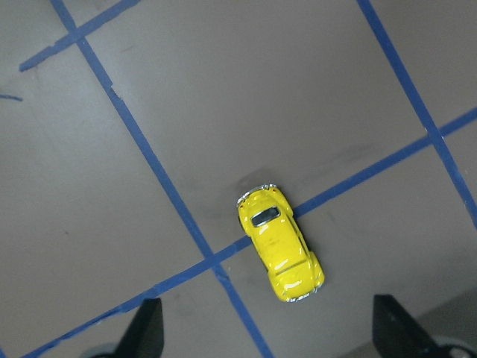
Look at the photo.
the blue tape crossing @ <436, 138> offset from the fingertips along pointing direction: 6.8 inches
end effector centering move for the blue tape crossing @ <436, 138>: Right by 6.7 inches and up by 3.0 inches
